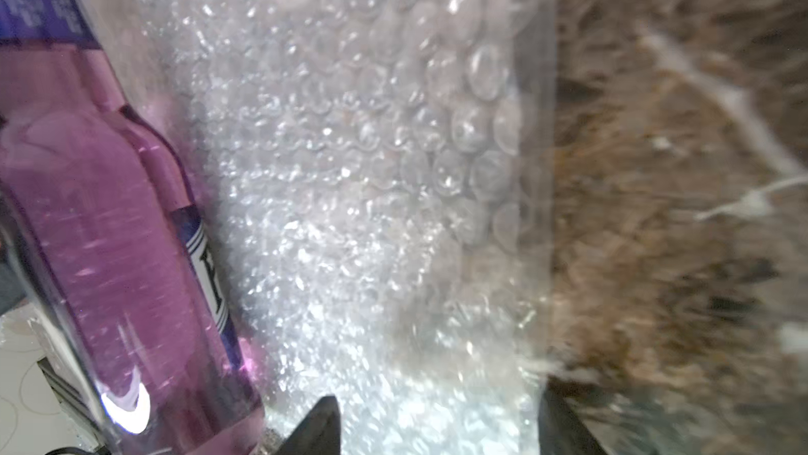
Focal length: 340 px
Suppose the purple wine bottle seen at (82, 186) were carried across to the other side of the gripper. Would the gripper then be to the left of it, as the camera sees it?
Yes

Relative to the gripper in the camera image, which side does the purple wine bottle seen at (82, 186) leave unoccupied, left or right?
Right

